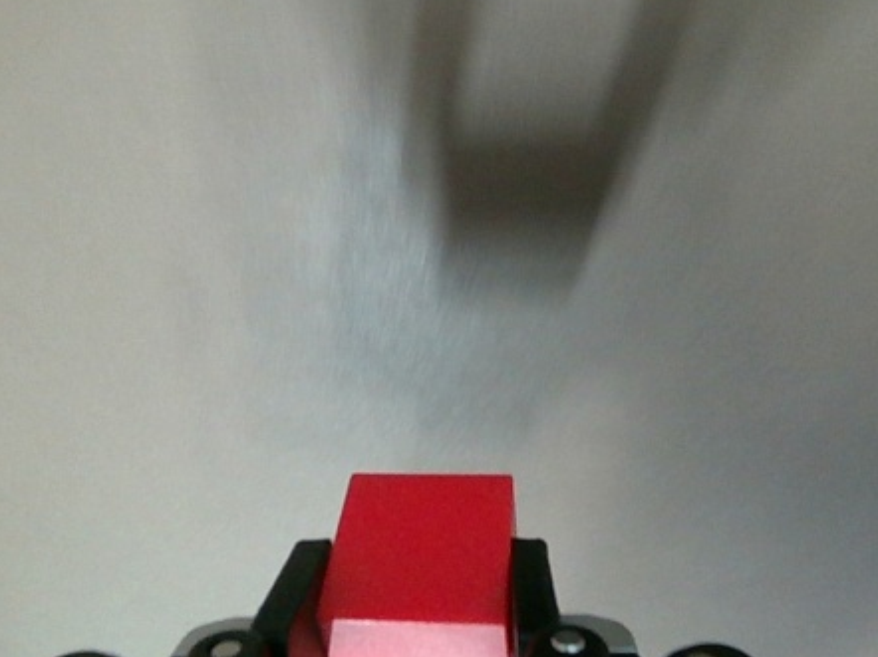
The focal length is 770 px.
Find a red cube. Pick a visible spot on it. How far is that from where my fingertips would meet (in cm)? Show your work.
Where the fingertips would meet: at (419, 578), depth ≈ 16.4 cm
Red cube: at (414, 604), depth ≈ 13.6 cm
Forward = object depth - fingertip depth = 13.6 - 16.4 = -2.8 cm
Right of the fingertips ≈ 0.1 cm
Down from the fingertips ≈ -0.6 cm
Straight-line distance = √(forward² + right² + down²) = √((-2.8)² + 0.1² + (-0.6)²) = 2.9 cm
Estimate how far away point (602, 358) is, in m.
0.228
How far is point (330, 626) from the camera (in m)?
0.136
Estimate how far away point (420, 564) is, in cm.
14.2
